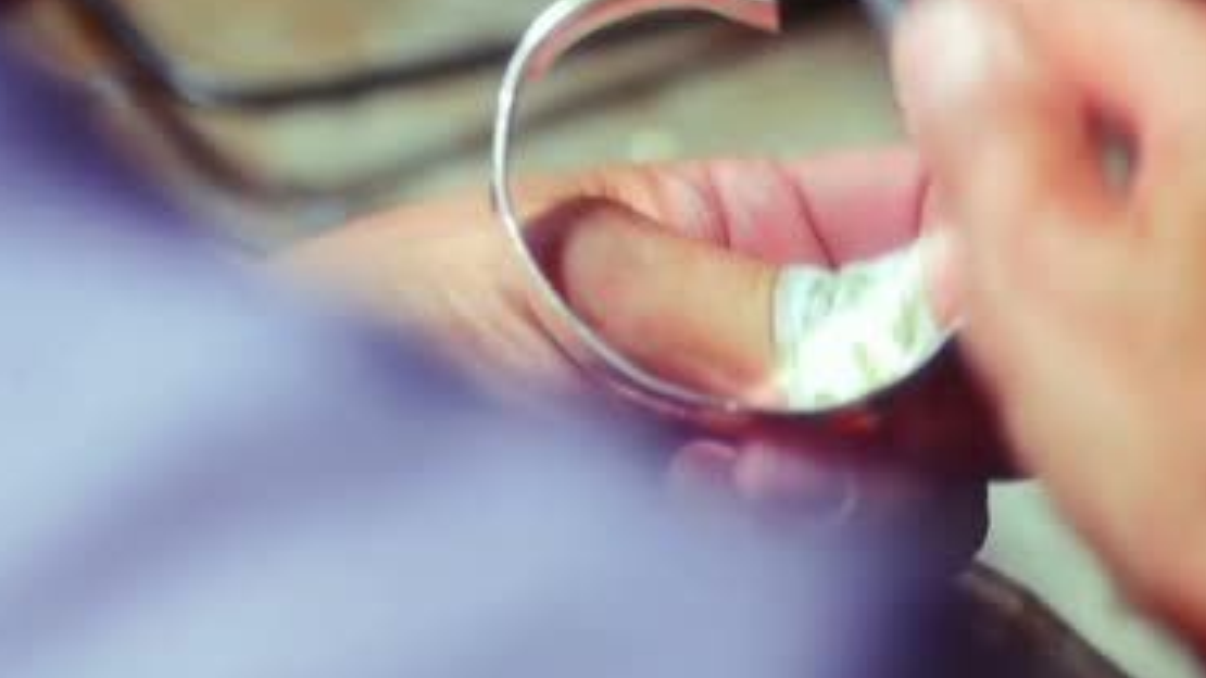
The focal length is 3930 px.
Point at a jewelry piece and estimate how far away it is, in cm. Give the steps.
Position in the image: (813, 304)
Opposite edges: (545, 11), (871, 428)
Size in the image = sqrt((871 - 545)**2 + (428 - 11)**2) = 529 px
Actual size ~ 6.3 cm
Depth = focal length * actual size / size in the image = 3930 * 6.3 / 529 = 46.8 cm
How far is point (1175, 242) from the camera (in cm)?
37.1
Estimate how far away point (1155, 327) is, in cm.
37.0
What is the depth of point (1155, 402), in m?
0.369
